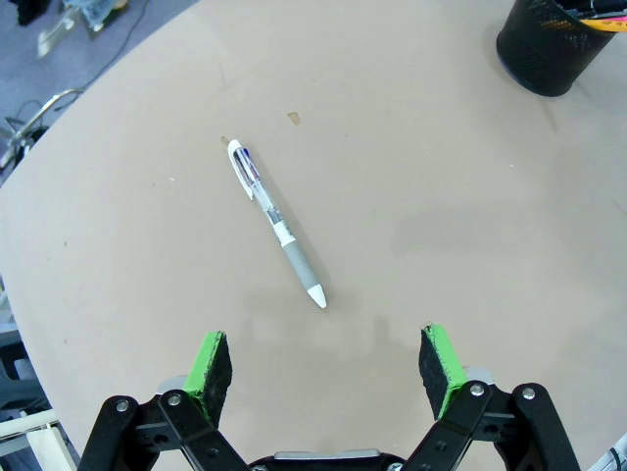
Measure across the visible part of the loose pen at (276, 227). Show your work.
Physical size: about 14.2 cm
Opposite edges: (230, 140), (320, 307)
Size in pixels = sqrt((320 - 230)^2 + (307 - 140)^2) = 190 px
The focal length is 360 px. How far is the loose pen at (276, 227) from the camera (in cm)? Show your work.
Distance = focal length * physical size / size in pixels = 360 * 14.2 / 190 = 26.9 cm
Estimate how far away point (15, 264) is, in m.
0.295
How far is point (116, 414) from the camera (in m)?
0.084
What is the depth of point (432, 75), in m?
0.253
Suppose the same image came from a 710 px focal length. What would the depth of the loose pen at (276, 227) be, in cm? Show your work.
Distance = focal length * physical size / size in pixels = 710 * 14.2 / 190 = 53.1 cm
